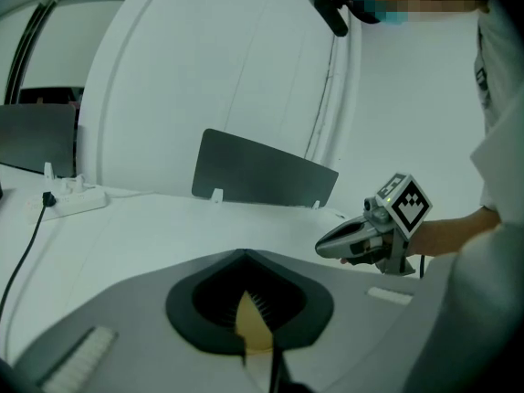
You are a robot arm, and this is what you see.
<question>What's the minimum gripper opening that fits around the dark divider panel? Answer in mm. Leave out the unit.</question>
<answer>241</answer>
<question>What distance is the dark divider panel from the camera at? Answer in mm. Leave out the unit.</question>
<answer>539</answer>
